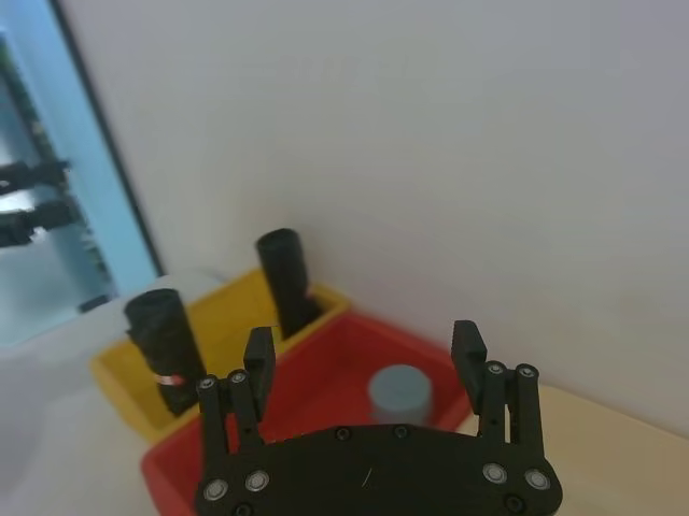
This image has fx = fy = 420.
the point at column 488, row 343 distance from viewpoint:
0.379 m
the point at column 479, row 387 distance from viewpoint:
0.145 m
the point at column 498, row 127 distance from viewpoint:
0.286 m
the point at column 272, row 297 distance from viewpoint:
0.455 m
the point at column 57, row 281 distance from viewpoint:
2.011 m
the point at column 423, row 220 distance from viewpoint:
0.372 m
